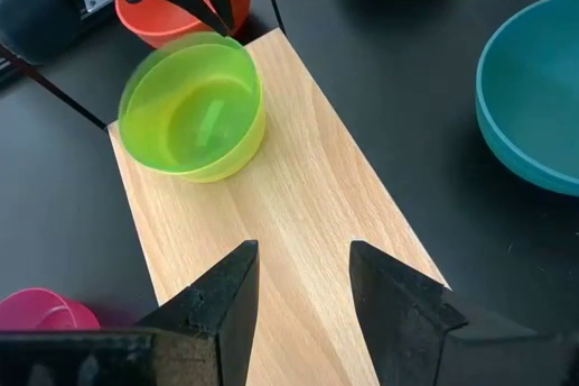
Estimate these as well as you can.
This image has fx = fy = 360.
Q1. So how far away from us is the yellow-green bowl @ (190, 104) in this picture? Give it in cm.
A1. 33.2 centimeters.

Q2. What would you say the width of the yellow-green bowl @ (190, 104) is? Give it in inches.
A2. 4.8 inches.

